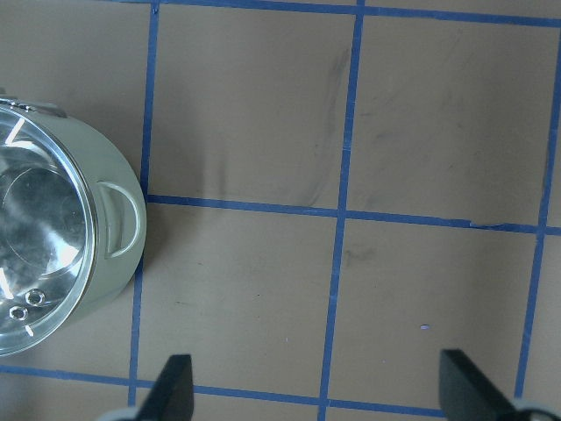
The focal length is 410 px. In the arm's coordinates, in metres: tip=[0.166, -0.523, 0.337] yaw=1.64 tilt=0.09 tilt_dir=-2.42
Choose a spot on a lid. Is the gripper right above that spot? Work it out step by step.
Lid: pixel (46, 210)
Going straight down, the gripper lands at: (308, 252)
Error right in the picture ≈ -0.303 m
Error up in the picture ≈ 0.054 m
Picture right, in the arm's axes = (cos(yaw), sin(yaw)) = (cos(1.64), sin(1.64)) = (-0.069, 0.998)
Picture up, in the arm's axes = (-sin(yaw), cos(yaw)) = (-0.998, -0.069)
Move = error right × picture right + error up × picture up = -0.303 × (-0.069, 0.998) + 0.054 × (-0.998, -0.069) = (-0.033, -0.306) m
Goal = tip + move = (0.166, -0.523) + (-0.033, -0.306) = (0.133, -0.829) m
Distance to move = √((-0.033)² + (-0.306)²) = 0.308 m
Lined up (within 0.02 m)? 0.308 ≥ 0.02, so no
